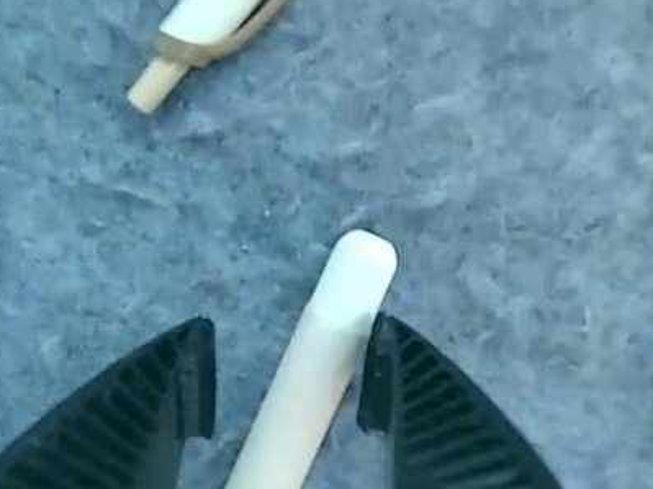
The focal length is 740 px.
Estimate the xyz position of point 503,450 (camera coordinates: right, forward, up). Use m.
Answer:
(0.022, 0.098, -0.026)

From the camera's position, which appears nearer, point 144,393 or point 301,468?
point 144,393

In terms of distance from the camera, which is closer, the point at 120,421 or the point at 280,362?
the point at 120,421

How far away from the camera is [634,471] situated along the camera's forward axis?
0.13m

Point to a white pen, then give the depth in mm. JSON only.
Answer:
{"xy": [300, 399], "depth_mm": 131}

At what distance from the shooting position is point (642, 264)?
131 mm

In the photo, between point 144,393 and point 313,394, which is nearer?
point 144,393

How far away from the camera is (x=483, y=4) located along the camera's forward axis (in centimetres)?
12.9

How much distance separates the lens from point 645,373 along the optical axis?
13.2cm

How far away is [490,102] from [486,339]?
0.136 ft

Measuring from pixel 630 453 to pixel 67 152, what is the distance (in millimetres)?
113

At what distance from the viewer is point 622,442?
5.23 inches

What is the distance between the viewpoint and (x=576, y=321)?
13.2 centimetres

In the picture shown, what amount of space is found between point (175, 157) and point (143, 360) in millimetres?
40

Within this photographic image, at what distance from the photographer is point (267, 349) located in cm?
13.5

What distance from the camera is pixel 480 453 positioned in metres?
0.10

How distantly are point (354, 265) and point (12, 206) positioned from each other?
66 millimetres

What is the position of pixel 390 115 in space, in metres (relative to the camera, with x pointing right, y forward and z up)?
(0.011, 0.131, 0.023)
